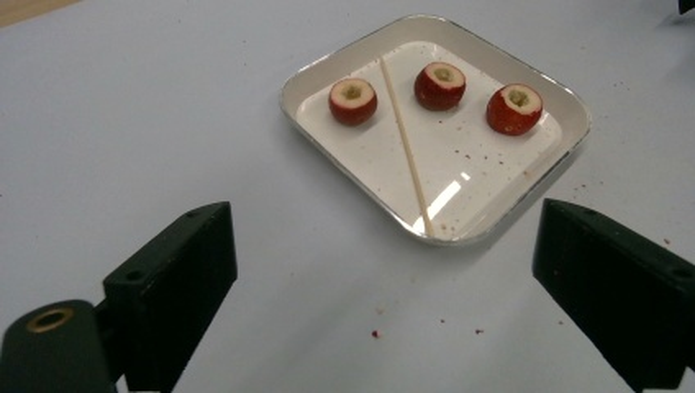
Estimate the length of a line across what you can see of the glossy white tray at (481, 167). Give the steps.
Real span ≈ 15.0 cm
Opposite edges: (361, 39), (524, 196)
Span in pixels = sqrt((524 - 361)^2 + (196 - 39)^2) = 226 px
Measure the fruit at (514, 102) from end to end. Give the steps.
Real span ≈ 3.2 cm
Opposite edges: (514, 84), (514, 135)
Span in pixels = 135 - 84 = 51 px
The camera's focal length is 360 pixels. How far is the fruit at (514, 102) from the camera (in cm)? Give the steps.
Depth = focal length * real span / span in pixels = 360 * 3.2 / 51 = 22.6 cm
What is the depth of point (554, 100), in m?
0.230
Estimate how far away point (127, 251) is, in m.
0.178
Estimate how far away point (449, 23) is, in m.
0.261
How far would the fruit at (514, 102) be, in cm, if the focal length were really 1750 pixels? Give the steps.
Depth = focal length * real span / span in pixels = 1750 * 3.2 / 51 = 109.8 cm
